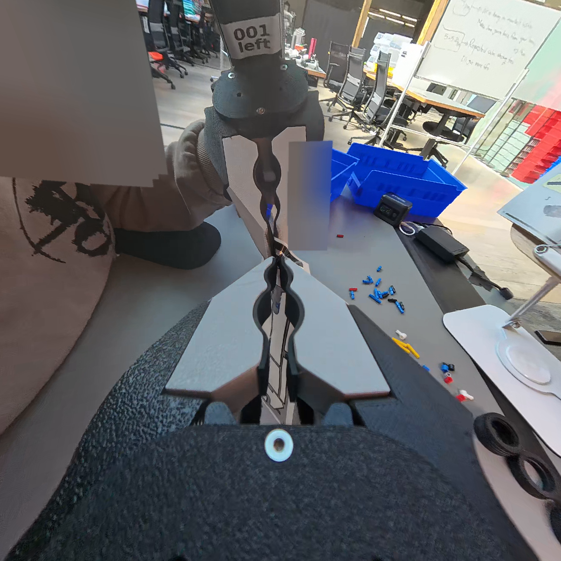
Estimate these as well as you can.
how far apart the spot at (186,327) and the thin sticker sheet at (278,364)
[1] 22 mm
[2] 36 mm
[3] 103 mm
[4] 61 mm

[3] 103 mm

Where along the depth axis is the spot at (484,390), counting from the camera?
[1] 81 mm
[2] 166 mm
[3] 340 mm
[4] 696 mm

[3] 340 mm

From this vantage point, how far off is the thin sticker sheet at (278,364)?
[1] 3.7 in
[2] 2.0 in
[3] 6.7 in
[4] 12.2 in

[3] 6.7 in

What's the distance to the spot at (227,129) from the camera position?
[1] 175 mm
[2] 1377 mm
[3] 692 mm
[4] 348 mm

[1] 175 mm

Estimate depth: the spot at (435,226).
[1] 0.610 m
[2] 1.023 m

[1] 0.610 m

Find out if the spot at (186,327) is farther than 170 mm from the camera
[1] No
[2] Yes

[1] No

